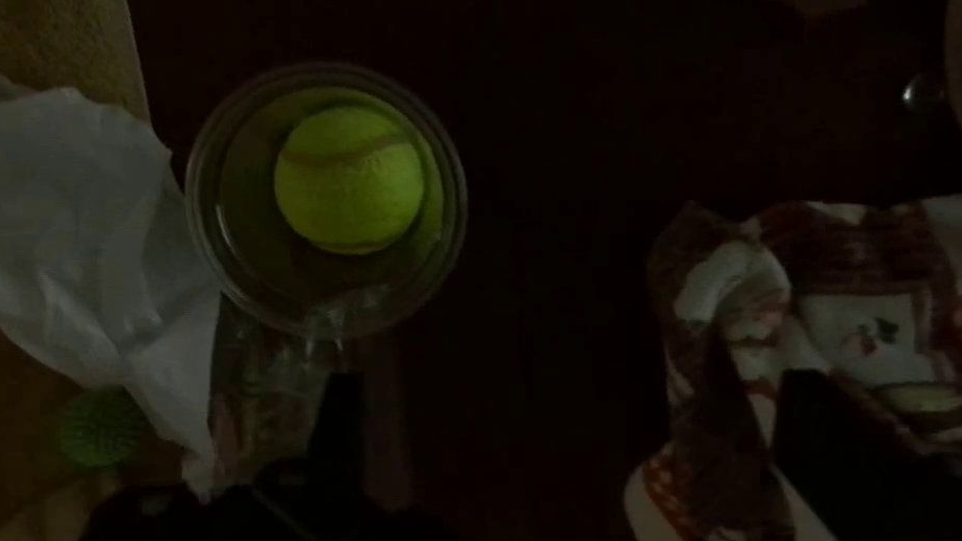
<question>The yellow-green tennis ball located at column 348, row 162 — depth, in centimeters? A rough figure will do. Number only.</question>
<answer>27</answer>
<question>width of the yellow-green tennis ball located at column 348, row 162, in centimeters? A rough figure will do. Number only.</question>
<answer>6</answer>
